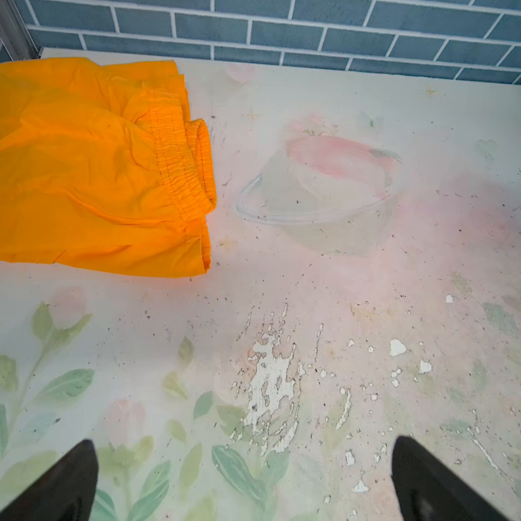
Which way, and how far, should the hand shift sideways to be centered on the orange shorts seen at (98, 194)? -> For the orange shorts seen at (98, 194): 15.7cm to the left.
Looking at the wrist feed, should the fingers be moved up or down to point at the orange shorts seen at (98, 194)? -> Shift up, then it points at the orange shorts seen at (98, 194).
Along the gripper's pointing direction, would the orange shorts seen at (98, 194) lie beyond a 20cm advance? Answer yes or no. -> yes
